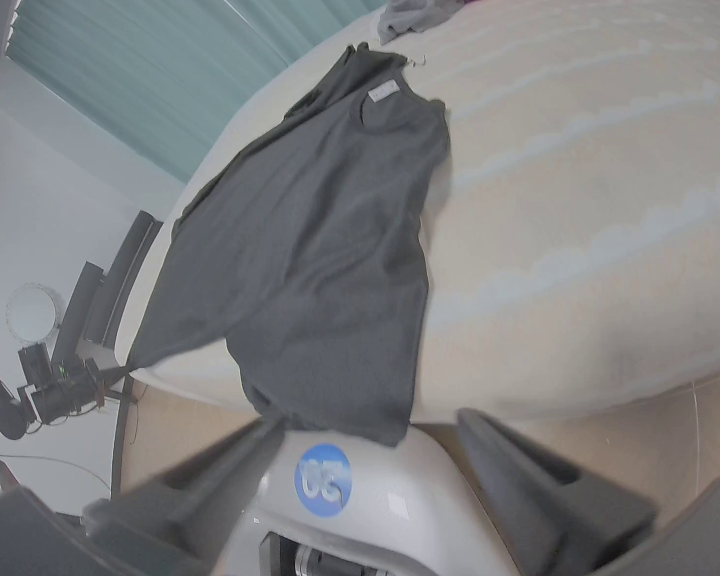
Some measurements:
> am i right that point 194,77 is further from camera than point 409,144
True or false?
True.
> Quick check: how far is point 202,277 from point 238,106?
75.5 inches.
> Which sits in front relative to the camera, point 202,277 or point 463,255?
Point 463,255.
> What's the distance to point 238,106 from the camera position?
59.5 inches.
